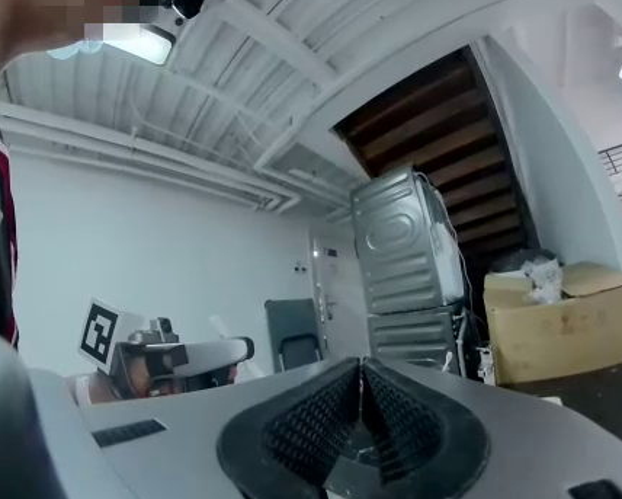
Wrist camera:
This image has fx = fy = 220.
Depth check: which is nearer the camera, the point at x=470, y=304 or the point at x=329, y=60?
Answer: The point at x=470, y=304.
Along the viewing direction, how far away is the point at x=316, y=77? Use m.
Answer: About 1.33 meters.
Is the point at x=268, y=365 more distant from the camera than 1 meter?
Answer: Yes.
